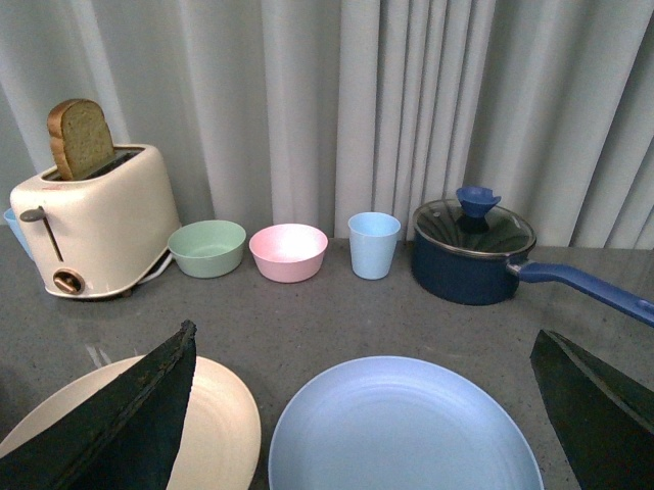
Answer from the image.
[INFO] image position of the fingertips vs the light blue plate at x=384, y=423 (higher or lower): Higher.
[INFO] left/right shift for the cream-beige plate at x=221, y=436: 10.7 cm to the left.
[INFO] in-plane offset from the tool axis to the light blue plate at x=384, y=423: 4.7 cm to the right, 27.3 cm down.
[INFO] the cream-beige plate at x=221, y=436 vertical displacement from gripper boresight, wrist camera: 26.8 cm down.
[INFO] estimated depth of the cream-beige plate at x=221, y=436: 37.5 cm.
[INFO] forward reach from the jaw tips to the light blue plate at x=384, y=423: 18.1 cm.
